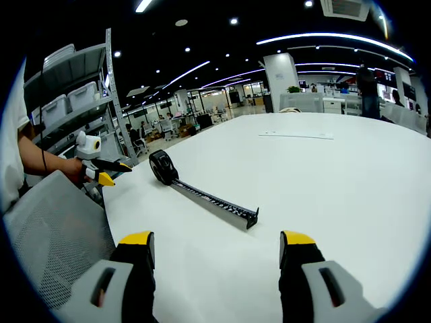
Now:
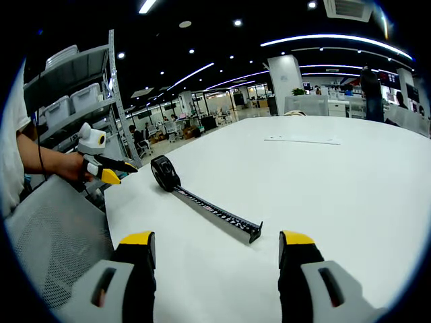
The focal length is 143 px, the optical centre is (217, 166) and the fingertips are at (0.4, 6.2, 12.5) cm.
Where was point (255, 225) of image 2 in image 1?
[252, 211]
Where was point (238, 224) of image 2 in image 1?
[235, 211]
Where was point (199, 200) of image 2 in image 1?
[196, 192]
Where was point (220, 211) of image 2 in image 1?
[218, 200]
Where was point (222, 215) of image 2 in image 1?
[220, 204]
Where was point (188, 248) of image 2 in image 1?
[187, 247]
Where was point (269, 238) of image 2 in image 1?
[265, 225]
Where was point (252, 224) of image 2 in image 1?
[248, 211]
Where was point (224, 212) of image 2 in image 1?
[221, 201]
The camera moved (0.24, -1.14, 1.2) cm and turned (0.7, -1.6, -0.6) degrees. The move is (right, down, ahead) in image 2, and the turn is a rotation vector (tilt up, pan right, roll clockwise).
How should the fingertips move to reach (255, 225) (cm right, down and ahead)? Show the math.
Match in image 1: (252, 211)
Lens distortion: too large to triangulate
Estimated depth: about 17.3 cm
Right of the camera: about 5.0 cm
Down from the camera: about 7.8 cm
From the fingertips = (right, down, depth) - fingertips = (5.0, 7.8, 17.3) - (0.4, 6.2, 12.5) = (4.6, 1.6, 4.8) cm
Would closing now pinch that exact spot? no
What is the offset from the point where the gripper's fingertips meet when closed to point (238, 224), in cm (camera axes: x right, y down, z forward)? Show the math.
Match in image 1: (235, 211)
Lens distortion: too large to triangulate
Estimated depth: about 18.4 cm
Right of the camera: about 2.8 cm
Down from the camera: about 8.0 cm
From the fingertips = (right, down, depth) - fingertips = (2.8, 8.0, 18.4) - (0.4, 6.2, 12.5) = (2.4, 1.8, 5.9) cm
Would closing now pinch that exact spot? no
